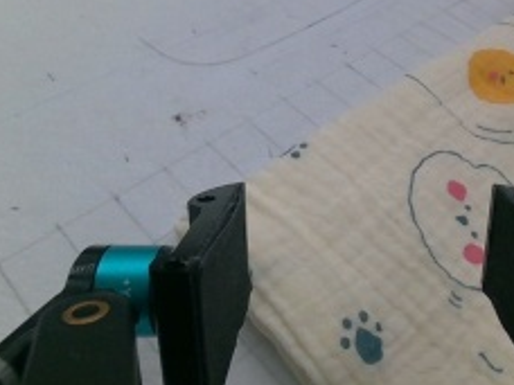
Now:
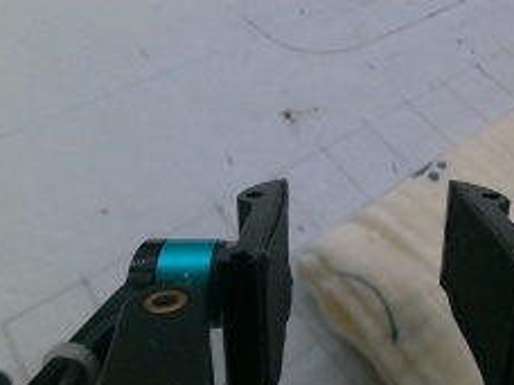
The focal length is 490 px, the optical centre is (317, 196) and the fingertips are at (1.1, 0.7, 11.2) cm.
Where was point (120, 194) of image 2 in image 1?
[29, 193]
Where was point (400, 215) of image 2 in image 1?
[263, 186]
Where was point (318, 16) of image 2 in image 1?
[209, 34]
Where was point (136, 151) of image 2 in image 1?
[43, 158]
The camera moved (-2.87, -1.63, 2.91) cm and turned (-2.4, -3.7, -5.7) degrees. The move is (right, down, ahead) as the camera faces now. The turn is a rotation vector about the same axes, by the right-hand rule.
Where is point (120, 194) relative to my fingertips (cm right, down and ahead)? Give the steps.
In image 1: (29, 193)
Lens distortion: small
Corrected for the turn = (29, 193) rotated by (2.4, 3.7, 5.7) degrees = (72, 147)
Shift in x = 72 - 120 = -48 px
Pixels from centre = 72 - 317 = -245 px
Depth = (focal length * move right - pixels from centre * move ahead) / shift = (490 * (-2.87) - (-245) * 2.91) / (-48) = (-1406.3 - (-712.95)) / (-48) = -693.35 / (-48) = 14.4 cm
Right of the camera = (x - centre x) * depth / focal length = (120 - 317) * 14.4 / 490 = -5.8 cm
Down from the camera = (y - centre y) * depth / focal length = (194 - 196) * 14.4 / 490 = -0.1 cm
Offset = (right, down, depth) - fingertips = (-5.8, -0.1, 14.4) - (1.1, 0.7, 11.2) = (-6.9, -0.8, 3.2) cm
If I closed now, would that point be between the fingertips? no
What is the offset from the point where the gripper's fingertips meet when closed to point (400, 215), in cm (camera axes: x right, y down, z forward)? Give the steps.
In image 1: (263, 186)
Lens distortion: small
Corrected for the turn = (263, 186) rotated by (2.4, 3.7, 5.7) degrees = (297, 162)
Shift in x = 297 - 400 = -103 px
Pixels from centre = 297 - 317 = -20 px
Depth = (focal length * move right - pixels from centre * move ahead) / shift = (490 * (-2.87) - (-20) * 2.91) / (-103) = (-1406.3 - (-58.2)) / (-103) = -1348.1 / (-103) = 13.1 cm
Right of the camera = (x - centre x) * depth / focal length = (400 - 317) * 13.1 / 490 = 2.2 cm
Down from the camera = (y - centre y) * depth / focal length = (215 - 196) * 13.1 / 490 = 0.5 cm
Offset = (right, down, depth) - fingertips = (2.2, 0.5, 13.1) - (1.1, 0.7, 11.2) = (1.1, -0.2, 1.9) cm
If I closed now, would that point be between the fingertips? no
